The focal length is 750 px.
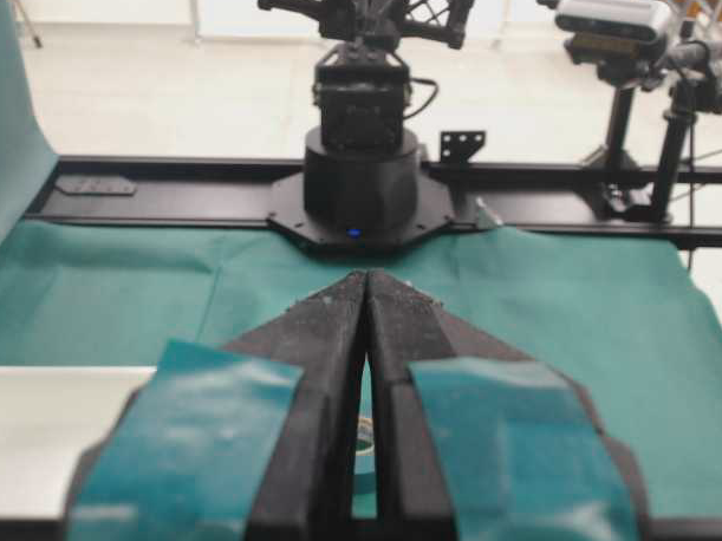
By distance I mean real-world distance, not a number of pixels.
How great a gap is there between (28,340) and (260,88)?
3.116 metres

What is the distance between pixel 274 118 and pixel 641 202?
2.528m

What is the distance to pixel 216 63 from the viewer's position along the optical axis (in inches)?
155.68

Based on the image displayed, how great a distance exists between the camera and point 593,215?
863mm

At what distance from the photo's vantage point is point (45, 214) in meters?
0.841

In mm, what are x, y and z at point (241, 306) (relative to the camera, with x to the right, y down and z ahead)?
(-109, 33, 686)

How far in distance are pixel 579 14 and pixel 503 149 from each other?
7.394ft

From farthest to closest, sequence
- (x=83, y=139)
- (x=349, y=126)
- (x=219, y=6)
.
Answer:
(x=219, y=6) → (x=83, y=139) → (x=349, y=126)

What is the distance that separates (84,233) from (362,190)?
0.971 ft

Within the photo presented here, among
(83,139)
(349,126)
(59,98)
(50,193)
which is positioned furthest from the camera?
(59,98)

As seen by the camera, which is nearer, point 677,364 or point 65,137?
point 677,364

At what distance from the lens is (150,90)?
3559 millimetres

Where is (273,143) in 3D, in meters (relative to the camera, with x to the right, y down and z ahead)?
(-0.351, -0.510, 3.010)

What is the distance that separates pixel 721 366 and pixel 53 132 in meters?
2.983

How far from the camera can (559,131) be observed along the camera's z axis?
305.8cm

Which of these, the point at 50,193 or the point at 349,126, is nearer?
the point at 349,126

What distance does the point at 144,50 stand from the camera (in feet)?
13.665

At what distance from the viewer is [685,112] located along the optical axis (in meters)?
0.797

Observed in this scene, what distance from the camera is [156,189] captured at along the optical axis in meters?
0.910

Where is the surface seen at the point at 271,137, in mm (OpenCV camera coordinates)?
(-367, -543, 3061)

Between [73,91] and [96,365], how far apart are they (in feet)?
10.707

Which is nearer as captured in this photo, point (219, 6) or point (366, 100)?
point (366, 100)

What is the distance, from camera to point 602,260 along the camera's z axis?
766mm
